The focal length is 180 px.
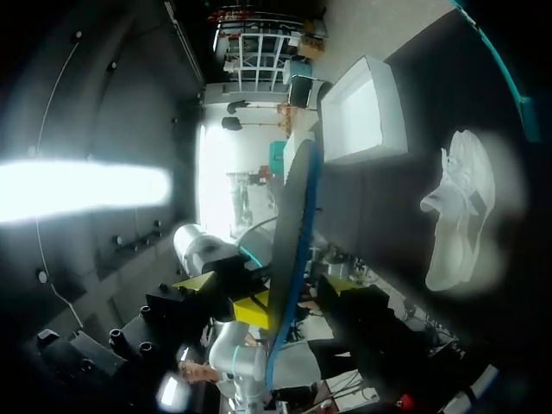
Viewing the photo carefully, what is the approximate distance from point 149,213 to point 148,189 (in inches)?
20.24

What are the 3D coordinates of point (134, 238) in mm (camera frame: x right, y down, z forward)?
(-2458, 549, 2590)

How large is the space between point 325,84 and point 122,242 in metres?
3.489

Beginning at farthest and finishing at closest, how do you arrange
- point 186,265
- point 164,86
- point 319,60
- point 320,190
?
point 164,86, point 319,60, point 320,190, point 186,265

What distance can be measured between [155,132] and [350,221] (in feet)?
12.892

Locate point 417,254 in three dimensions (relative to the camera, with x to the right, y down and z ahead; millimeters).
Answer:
(372, 118, 339)

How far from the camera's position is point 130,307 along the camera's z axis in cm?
201.6

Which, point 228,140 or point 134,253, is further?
point 228,140

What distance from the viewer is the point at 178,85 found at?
3226mm

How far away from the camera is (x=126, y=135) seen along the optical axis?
6.923 feet

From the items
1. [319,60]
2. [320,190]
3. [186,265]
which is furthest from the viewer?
[319,60]

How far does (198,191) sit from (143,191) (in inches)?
60.72

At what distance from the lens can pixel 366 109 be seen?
1.669ft

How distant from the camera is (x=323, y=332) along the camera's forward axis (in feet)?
8.123

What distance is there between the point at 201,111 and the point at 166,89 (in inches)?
53.94

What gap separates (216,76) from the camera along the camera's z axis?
4.028 m

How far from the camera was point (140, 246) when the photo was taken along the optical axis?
264.3 centimetres

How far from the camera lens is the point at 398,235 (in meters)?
0.416

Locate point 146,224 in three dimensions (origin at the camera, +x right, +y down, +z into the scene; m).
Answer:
(-2.479, 0.332, 3.026)

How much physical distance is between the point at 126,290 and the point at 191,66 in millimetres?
4904

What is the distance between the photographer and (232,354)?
0.431 meters

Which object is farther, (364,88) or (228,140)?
(228,140)

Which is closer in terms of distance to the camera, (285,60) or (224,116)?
(285,60)
